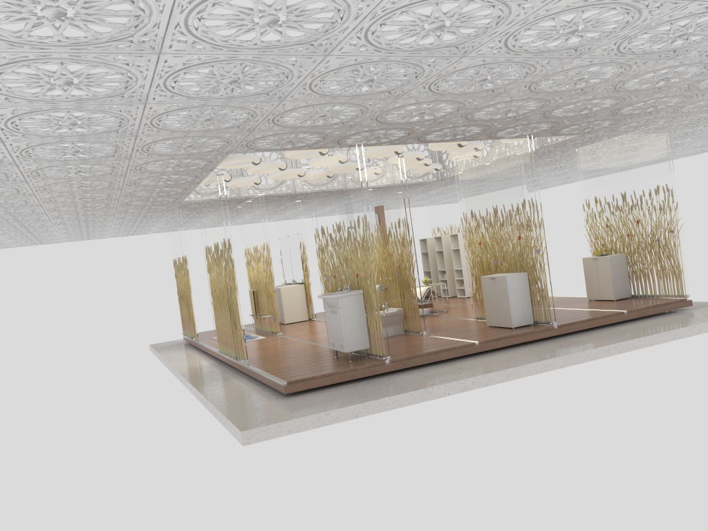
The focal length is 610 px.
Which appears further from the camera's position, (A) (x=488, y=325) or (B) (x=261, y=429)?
(A) (x=488, y=325)

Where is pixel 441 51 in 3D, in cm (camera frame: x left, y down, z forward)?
(-70, -172, 494)

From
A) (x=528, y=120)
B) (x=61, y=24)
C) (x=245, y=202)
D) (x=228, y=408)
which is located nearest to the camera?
(x=61, y=24)

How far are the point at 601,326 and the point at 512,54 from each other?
15.4 ft

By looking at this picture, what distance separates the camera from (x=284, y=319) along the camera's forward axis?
13.1m

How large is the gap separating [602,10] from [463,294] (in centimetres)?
1003

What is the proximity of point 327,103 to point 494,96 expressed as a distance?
193 centimetres

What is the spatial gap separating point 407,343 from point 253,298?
15.8ft

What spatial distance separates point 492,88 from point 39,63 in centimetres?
423

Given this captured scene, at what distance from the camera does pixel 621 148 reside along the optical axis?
977 cm

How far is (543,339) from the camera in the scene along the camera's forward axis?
816 centimetres

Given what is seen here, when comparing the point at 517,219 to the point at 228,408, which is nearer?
the point at 228,408

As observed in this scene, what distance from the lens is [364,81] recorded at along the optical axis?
5515mm

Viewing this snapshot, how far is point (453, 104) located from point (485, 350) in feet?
10.2

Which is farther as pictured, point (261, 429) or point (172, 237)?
point (172, 237)

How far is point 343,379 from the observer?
6.84 meters

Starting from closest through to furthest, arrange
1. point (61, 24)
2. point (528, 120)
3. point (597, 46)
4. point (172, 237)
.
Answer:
point (61, 24), point (597, 46), point (528, 120), point (172, 237)

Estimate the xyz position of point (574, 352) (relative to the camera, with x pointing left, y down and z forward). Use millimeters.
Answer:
(-2522, 994, 7022)

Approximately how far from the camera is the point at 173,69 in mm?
4540

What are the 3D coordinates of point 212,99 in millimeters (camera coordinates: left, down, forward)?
(1253, -1473, 5432)

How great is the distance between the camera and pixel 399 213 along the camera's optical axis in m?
8.94

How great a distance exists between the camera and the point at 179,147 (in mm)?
7237

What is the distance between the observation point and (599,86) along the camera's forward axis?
690 cm
